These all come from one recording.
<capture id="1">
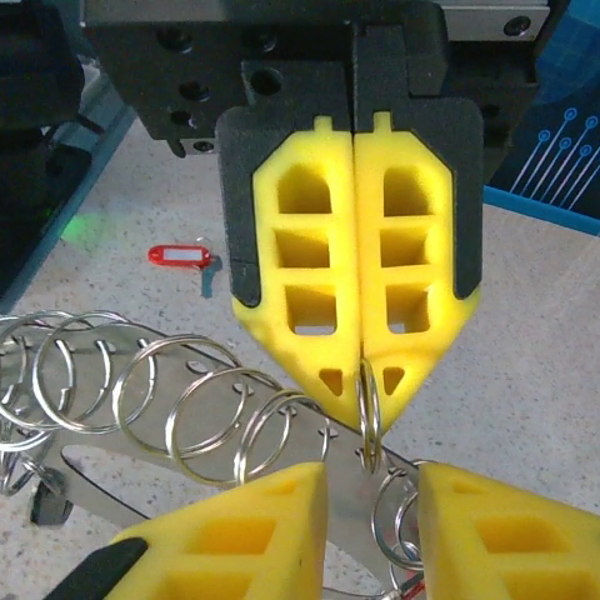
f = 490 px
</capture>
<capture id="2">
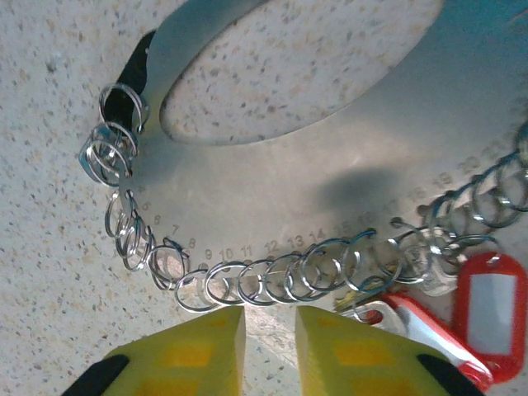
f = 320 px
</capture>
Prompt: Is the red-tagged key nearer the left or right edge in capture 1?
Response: left

